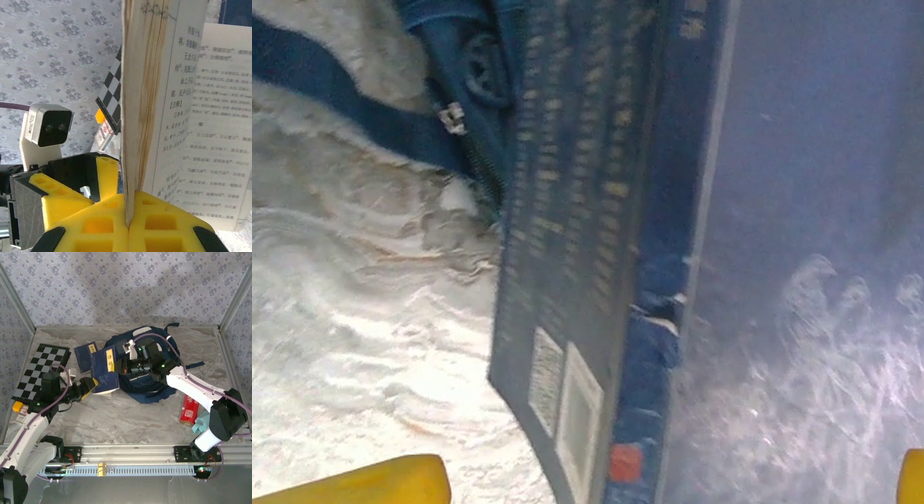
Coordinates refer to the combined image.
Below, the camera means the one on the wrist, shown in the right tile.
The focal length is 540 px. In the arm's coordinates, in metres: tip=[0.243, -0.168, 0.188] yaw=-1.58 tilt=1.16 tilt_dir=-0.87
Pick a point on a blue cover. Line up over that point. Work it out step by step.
Blue cover: at (807, 294)
Spot straight below the gripper: (649, 479)
Gap right in the image ~ 0.020 m
Gap up in the image ~ 0.033 m
Image right, in the arm's axes = (cos(yaw), sin(yaw)) = (cos(-1.58), sin(-1.58)) = (-0.009, -1.000)
Image up, in the arm's axes = (-sin(yaw), cos(yaw)) = (1.000, -0.009)
Move = gap right * image right + gap up * image up = 0.020 * (-0.009, -1.000) + 0.033 * (1.000, -0.009) = (0.033, -0.020) m
Goal = tip + move = (0.243, -0.168) + (0.033, -0.020) = (0.276, -0.188) m
Distance to move = sqrt(0.033**2 + (-0.020)**2) = 0.039 m
Lined up before the move (within 0.02 m)? 0.039 >= 0.02, so no
